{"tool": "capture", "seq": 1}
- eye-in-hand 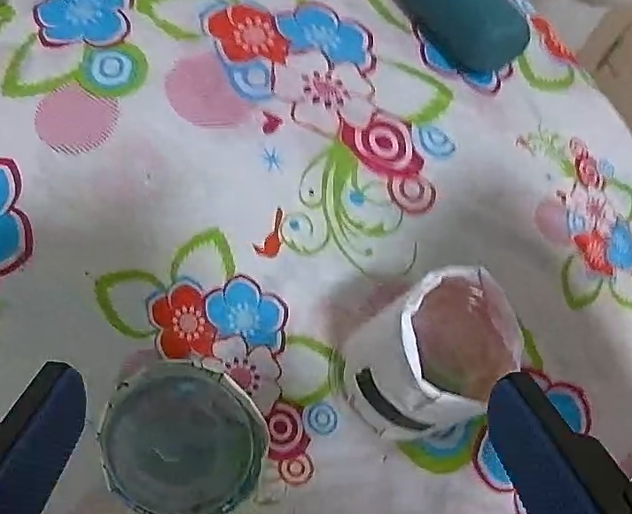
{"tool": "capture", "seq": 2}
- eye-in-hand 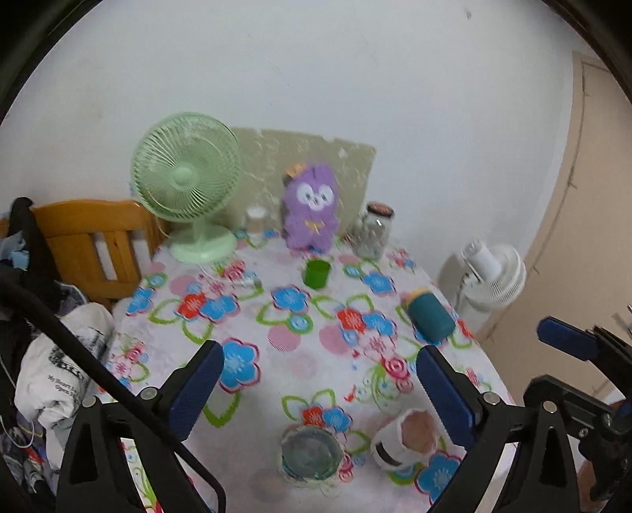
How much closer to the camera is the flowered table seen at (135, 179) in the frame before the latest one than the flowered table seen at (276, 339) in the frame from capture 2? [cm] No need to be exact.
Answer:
9 cm.
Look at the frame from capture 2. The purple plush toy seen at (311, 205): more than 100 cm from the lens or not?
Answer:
No.
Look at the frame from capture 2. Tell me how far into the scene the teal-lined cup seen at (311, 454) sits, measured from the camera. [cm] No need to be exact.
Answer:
Around 19 cm.
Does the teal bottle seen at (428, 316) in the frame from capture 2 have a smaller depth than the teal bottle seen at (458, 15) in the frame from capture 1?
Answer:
No.
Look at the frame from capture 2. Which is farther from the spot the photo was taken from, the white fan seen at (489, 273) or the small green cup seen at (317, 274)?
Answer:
The white fan.
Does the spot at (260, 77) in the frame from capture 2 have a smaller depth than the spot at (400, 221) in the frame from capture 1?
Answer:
No.
